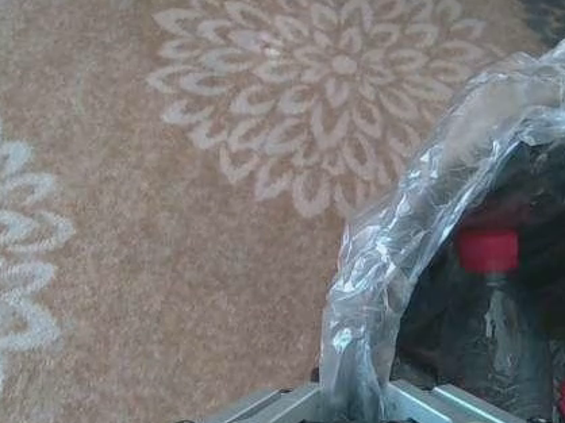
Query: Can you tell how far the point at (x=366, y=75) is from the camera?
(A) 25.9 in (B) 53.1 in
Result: (A) 25.9 in
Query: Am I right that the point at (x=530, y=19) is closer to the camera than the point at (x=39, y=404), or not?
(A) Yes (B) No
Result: (B) No
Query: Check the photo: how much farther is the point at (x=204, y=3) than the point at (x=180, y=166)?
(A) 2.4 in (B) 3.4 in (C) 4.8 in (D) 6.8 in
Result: (C) 4.8 in
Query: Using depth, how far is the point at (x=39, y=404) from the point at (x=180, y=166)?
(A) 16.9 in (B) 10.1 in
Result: (B) 10.1 in
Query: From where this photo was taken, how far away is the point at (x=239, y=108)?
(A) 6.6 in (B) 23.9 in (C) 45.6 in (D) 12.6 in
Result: (B) 23.9 in
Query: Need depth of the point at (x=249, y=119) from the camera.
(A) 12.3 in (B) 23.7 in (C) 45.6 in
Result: (B) 23.7 in
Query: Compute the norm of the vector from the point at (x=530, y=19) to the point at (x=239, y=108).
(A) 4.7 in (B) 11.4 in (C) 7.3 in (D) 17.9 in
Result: (D) 17.9 in
